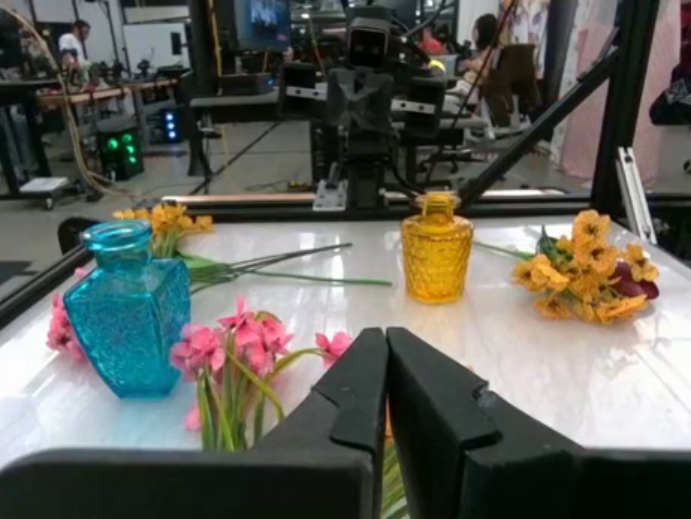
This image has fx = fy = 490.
| the small blue vase @ (129, 304) from gripper fingertips | 26 centimeters |
| measured depth of the round yellow vase @ (437, 232) | 46 centimeters |
| side shift to align with the round yellow vase @ (437, 232) | 8 centimeters to the right |
